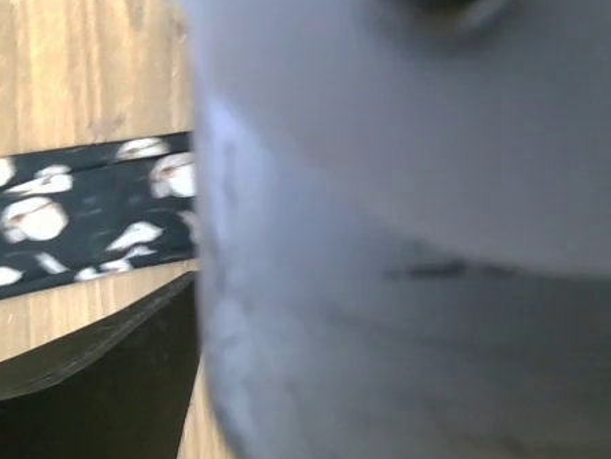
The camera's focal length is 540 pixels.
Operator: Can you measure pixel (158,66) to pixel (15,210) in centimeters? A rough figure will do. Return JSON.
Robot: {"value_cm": 7}
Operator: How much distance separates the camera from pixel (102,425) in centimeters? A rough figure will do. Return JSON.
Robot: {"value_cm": 10}
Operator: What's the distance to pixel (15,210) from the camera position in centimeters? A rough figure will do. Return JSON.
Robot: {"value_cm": 20}
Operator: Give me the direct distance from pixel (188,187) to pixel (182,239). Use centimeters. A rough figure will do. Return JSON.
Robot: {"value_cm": 2}
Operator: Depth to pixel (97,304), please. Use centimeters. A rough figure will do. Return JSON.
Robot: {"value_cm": 21}
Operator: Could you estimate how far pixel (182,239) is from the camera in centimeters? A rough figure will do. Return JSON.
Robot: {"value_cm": 20}
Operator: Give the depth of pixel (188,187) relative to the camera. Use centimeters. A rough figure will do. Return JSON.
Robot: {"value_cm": 20}
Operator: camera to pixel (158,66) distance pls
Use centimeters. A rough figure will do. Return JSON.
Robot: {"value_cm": 19}
